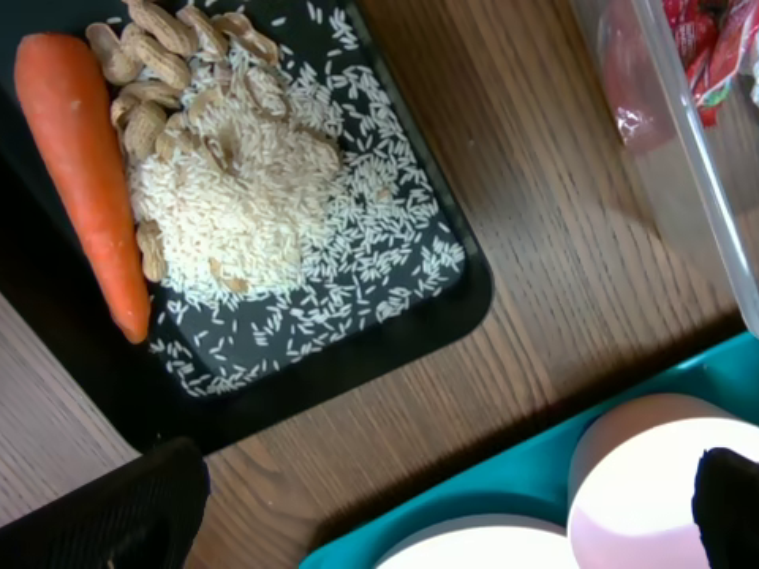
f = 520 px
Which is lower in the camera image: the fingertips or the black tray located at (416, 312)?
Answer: The fingertips.
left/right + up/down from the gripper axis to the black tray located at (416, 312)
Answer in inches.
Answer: Left by 0.7 inches and down by 2.1 inches.
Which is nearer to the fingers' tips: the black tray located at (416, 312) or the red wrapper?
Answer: The black tray.
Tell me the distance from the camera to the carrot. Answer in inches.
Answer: Approximately 8.3 inches.
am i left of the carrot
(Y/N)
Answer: N.
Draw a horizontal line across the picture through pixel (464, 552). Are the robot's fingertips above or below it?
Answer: Above.
